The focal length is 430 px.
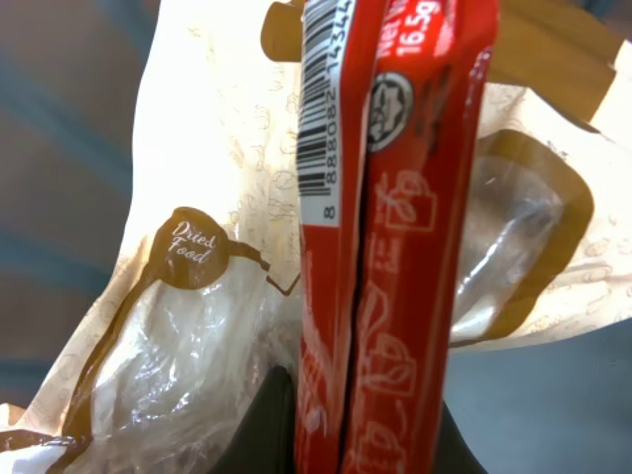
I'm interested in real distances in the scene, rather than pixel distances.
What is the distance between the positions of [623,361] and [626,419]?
0.029m

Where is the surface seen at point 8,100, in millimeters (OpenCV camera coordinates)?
(-213, -95, 303)

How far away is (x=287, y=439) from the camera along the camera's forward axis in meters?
0.066

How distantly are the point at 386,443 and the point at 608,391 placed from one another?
0.225 m

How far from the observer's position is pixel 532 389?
224mm

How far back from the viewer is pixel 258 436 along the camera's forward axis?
65 mm

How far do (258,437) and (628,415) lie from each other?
0.235 meters

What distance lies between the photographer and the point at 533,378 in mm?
226

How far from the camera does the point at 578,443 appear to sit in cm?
21.3

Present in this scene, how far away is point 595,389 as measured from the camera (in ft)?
0.719

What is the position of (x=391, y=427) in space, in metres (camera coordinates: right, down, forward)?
(0.010, 0.025, 0.056)

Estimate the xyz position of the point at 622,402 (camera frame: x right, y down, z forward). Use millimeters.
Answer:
(161, 87, 215)

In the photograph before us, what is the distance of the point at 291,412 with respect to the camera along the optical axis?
7.3 cm

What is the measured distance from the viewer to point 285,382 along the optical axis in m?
0.082

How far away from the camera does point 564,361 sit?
0.226m
